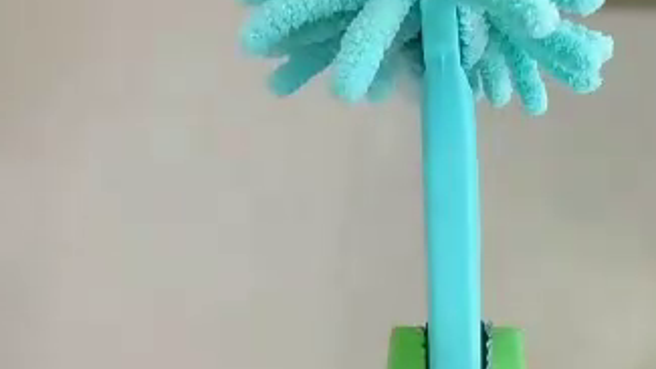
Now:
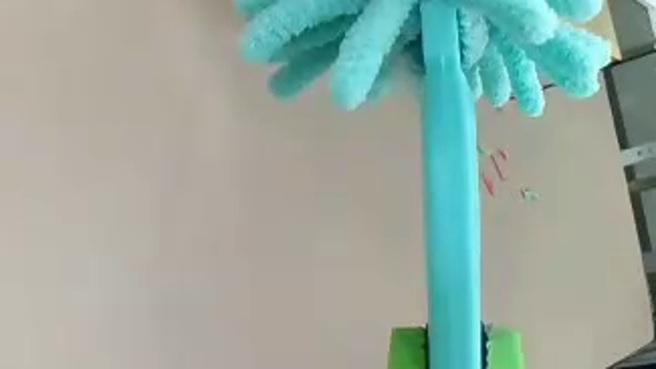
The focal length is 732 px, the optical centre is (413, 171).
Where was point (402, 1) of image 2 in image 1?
moved
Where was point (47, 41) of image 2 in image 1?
[202, 80]
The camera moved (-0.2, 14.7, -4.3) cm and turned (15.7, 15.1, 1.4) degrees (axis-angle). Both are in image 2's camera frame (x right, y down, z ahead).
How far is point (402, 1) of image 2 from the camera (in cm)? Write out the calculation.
In image 1: it moved, so can't triangulate
Depth by eye ≈ 12.7 cm
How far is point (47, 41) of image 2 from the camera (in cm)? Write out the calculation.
In image 1: (202, 80)
Lens distortion: too large to triangulate
Depth by eye ≈ 42.8 cm
